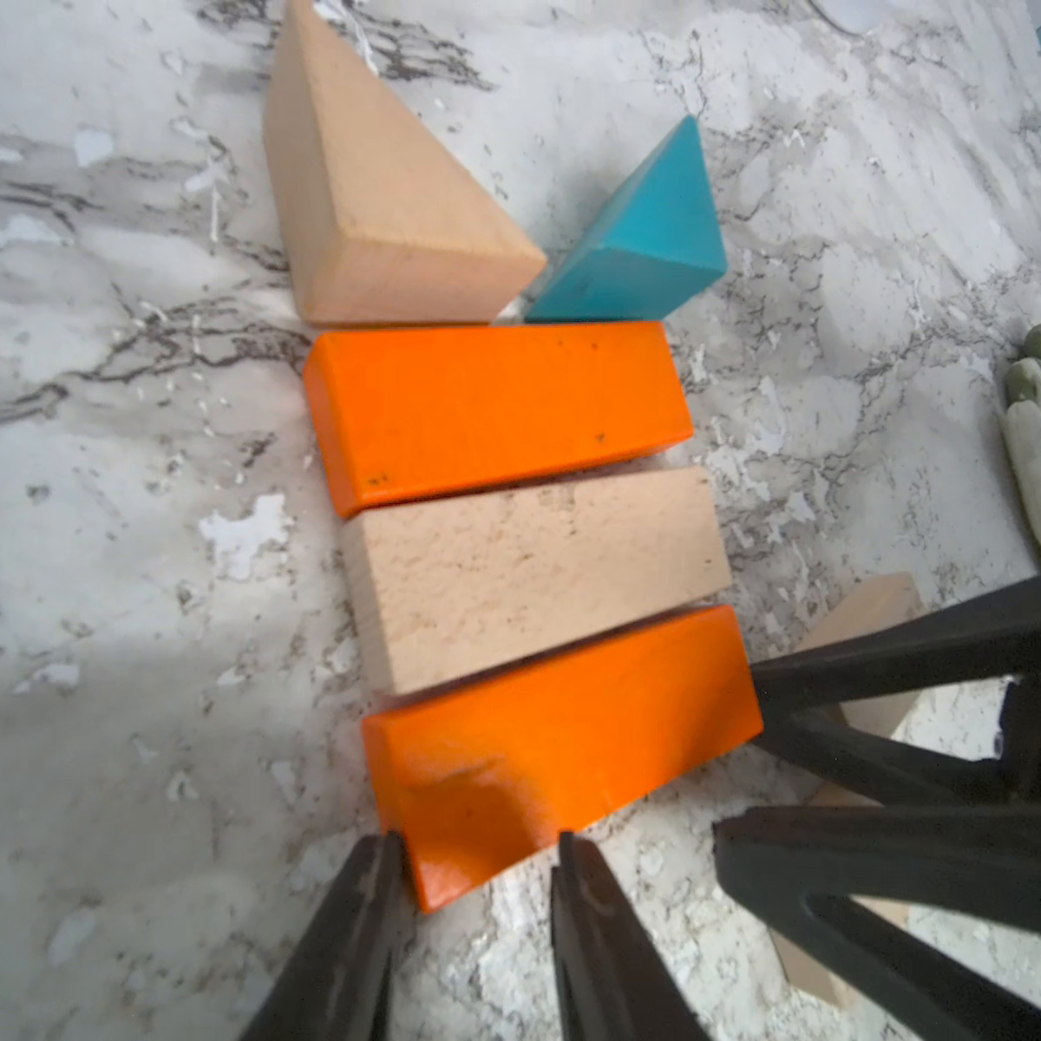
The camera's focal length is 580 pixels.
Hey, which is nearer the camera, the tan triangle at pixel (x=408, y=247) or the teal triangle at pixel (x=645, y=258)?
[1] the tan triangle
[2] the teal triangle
1
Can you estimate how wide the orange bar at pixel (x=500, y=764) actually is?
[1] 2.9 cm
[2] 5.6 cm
1
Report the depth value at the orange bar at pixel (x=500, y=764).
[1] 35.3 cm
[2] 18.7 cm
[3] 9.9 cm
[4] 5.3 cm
3
